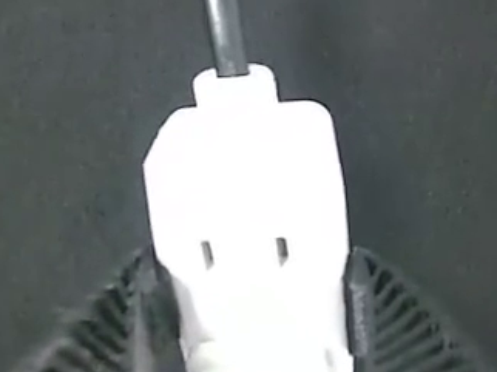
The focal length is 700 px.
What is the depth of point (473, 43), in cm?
16.6
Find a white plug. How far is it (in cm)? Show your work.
Pixel: (241, 165)
Edge pixels: (181, 321), (343, 301)
Size in the image = sqrt((343 - 181)^2 + (321 - 301)^2) = 163 px
Real size: about 2.9 cm
Distance = focal length * real size / size in the image = 700 * 2.9 / 163 = 12.5 cm
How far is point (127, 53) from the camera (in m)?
0.162
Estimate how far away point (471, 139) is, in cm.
16.7
